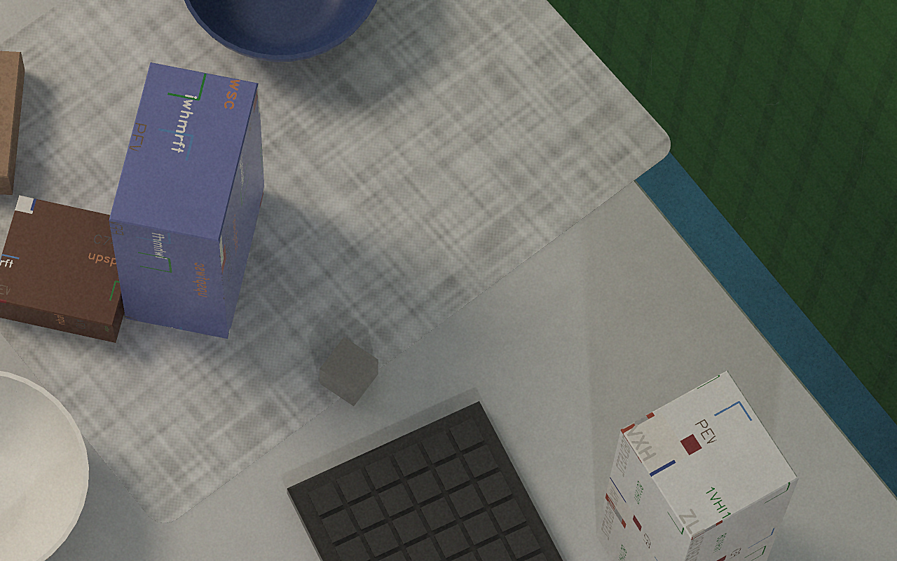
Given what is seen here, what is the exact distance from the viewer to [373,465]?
1.997 m

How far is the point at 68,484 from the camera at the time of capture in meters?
1.983

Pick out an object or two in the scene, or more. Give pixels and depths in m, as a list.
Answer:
- cube [348,371]: 2.010 m

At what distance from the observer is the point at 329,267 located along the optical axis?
6.770ft

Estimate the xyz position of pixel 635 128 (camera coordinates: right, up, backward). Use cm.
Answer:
(12.0, 9.7, -210.5)

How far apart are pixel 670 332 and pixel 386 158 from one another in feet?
0.697

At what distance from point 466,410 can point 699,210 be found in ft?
3.074

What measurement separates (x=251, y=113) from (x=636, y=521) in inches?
12.89

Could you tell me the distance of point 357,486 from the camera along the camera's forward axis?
6.536 feet

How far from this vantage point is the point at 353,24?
2.094 metres

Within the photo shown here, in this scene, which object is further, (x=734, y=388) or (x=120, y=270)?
(x=120, y=270)

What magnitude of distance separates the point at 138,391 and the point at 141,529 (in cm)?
8.9

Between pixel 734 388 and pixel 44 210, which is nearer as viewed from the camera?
pixel 734 388

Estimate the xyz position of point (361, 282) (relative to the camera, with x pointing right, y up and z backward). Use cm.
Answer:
(-5.4, -0.2, -206.0)

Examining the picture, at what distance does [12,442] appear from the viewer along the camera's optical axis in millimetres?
2007

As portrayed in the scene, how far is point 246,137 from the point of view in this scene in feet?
6.338

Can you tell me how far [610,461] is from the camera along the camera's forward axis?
2021mm
